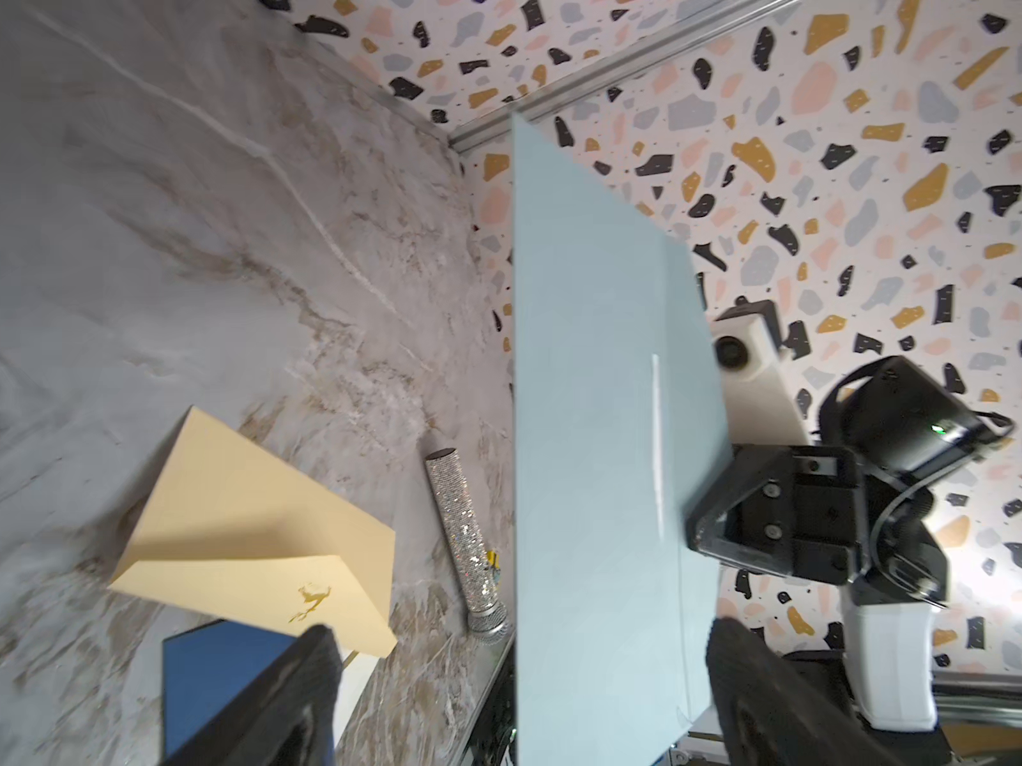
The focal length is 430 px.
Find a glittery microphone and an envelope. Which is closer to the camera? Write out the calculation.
Glittery microphone: pixel (487, 613), depth ≈ 51.2 cm
Envelope: pixel (248, 546), depth ≈ 29.3 cm
Depths: 29.3 < 51.2
Answer: envelope
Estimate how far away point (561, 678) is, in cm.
13.9
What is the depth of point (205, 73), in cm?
32.2
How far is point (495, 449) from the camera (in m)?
0.673
